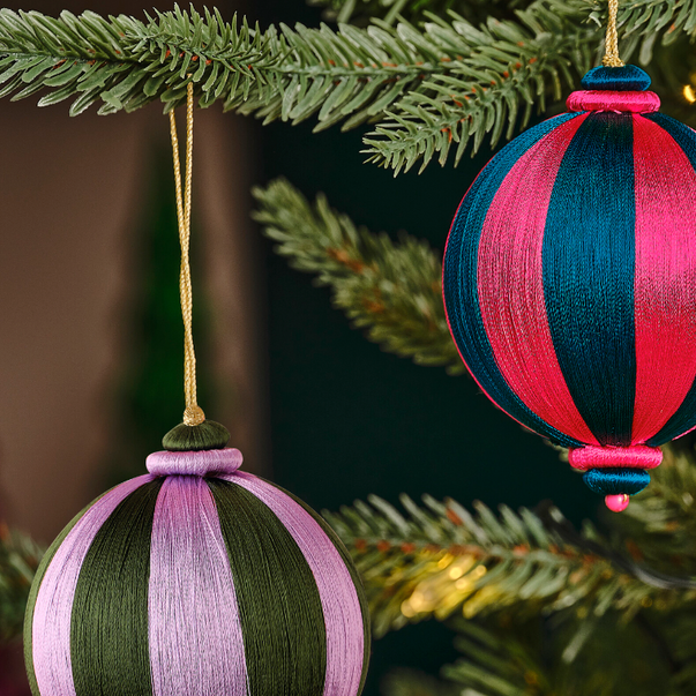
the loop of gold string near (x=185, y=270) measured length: 81 millimeters
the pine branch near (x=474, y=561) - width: 32 millimeters
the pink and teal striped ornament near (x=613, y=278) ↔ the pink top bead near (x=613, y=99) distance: 45 millimeters
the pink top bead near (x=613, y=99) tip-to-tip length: 21 millimeters
